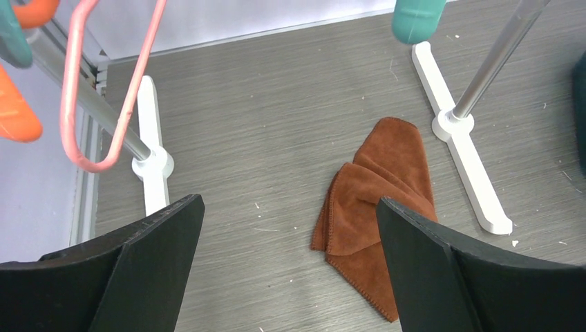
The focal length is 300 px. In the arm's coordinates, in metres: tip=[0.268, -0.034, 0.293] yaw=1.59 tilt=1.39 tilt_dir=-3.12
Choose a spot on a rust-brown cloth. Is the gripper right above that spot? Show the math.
Rust-brown cloth: pixel (387, 172)
Spot straight below the gripper: (296, 286)
Gap right in the image ≈ 0.136 m
Gap up in the image ≈ 0.153 m
Image right, in the arm's axes = (cos(yaw), sin(yaw)) = (cos(1.59), sin(1.59)) = (-0.019, 1.000)
Image up, in the arm's axes = (-sin(yaw), cos(yaw)) = (-1.000, -0.019)
Move = gap right × image right + gap up × image up = 0.136 × (-0.019, 1.000) + 0.153 × (-1.000, -0.019) = (-0.156, 0.133) m
Target = tip + move = (0.268, -0.034) + (-0.156, 0.133) = (0.112, 0.099) m
Length of the move = √((-0.156)² + 0.133²) = 0.205 m
Lined up (within 0.02 m)? 0.205 ≥ 0.02, so no
